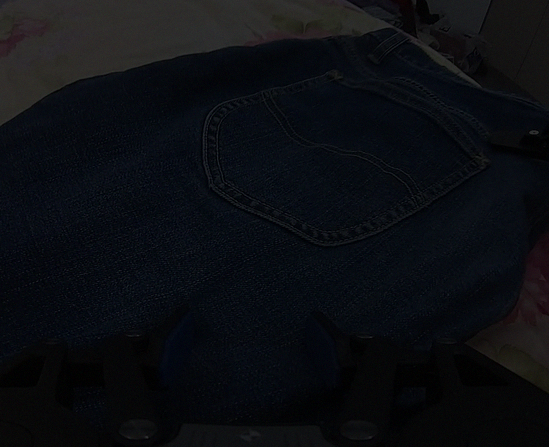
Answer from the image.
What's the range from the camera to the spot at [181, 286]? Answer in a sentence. From where the picture was taken, the spot at [181, 286] is about 0.151 m away.
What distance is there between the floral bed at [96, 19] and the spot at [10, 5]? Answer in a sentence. A straight line from the floral bed at [96, 19] to the spot at [10, 5] would be 0.239 m long.
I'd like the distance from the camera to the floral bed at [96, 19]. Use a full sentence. The distance between the camera and the floral bed at [96, 19] comes out to 0.351 m.
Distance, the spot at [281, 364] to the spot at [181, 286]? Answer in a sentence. The direct distance between the spot at [281, 364] and the spot at [181, 286] works out to 0.052 m.
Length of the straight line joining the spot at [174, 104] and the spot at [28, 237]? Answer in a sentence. The distance of the spot at [174, 104] from the spot at [28, 237] is about 0.119 m.
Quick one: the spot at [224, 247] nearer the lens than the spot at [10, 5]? Yes.
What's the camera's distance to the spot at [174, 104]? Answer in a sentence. Measured from the camera, the spot at [174, 104] is 0.219 m away.
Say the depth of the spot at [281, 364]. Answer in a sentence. Seen from the camera, the spot at [281, 364] lies at a depth of 0.133 m.
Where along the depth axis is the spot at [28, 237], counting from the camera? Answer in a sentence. The z-distance from the camera to the spot at [28, 237] is 0.147 m.
